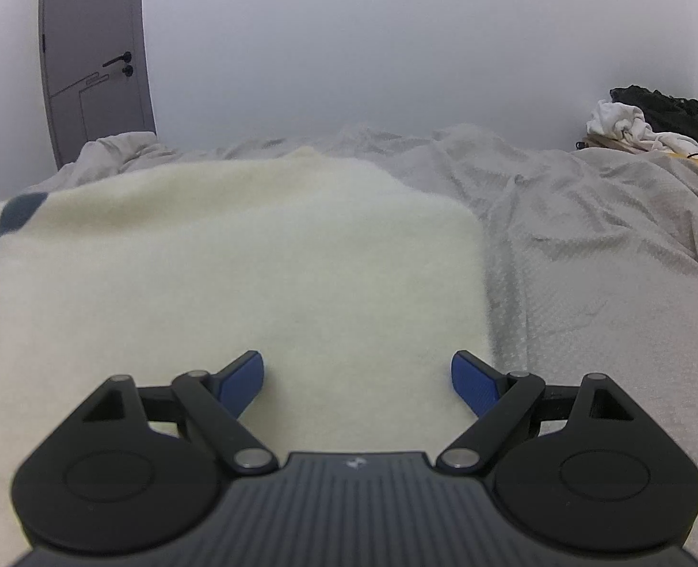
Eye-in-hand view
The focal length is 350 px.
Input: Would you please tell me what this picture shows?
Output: A black gripper with blue-padded fingertips faces a cream, fuzzy-looking fabric lying on a rumpled grey cover, with a grey door, a pale wall and a small pile of cloth in the background.
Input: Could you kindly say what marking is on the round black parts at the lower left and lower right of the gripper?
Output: A faint oval outline on each
Input: If I'm looking through this camera, how far away is point (453, 12), in mm?
Output: 777
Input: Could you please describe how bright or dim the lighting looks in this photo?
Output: Fairly dim and soft
